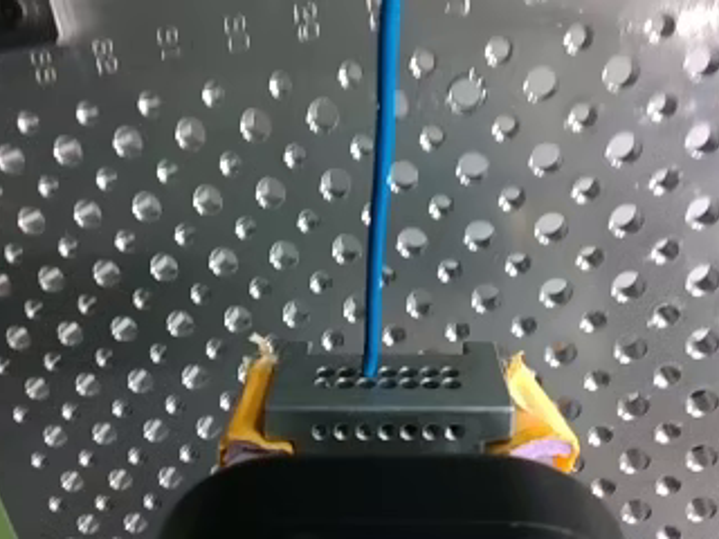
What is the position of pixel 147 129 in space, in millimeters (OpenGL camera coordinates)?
(-62, 41, -202)

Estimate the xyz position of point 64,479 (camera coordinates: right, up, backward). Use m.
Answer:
(-0.111, -0.079, -0.255)

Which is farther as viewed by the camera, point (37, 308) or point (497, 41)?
point (37, 308)

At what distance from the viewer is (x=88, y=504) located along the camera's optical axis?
10.19 inches

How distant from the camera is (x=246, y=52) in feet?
0.62

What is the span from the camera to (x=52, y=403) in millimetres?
244

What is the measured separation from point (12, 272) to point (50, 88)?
6.4cm

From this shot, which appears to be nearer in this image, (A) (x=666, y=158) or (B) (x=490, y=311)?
(A) (x=666, y=158)

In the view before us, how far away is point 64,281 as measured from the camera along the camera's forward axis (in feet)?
0.74

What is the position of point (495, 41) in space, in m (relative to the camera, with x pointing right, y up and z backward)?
(0.035, 0.059, -0.178)

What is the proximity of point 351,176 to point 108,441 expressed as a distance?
135 millimetres

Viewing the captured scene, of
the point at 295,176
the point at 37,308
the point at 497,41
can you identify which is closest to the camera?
the point at 497,41

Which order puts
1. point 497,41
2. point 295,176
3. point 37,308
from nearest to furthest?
1. point 497,41
2. point 295,176
3. point 37,308

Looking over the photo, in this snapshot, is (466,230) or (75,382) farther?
(75,382)

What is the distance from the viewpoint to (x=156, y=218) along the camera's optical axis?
0.21 metres

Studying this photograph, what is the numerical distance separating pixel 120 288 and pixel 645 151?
0.540 feet

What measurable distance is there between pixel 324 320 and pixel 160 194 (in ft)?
0.21

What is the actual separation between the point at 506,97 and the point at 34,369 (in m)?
0.18

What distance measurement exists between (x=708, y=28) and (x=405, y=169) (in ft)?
0.28

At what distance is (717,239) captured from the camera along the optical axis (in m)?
0.18

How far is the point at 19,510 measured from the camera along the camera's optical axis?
266 millimetres

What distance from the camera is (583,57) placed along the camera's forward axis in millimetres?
175

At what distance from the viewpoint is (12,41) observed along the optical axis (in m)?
0.20
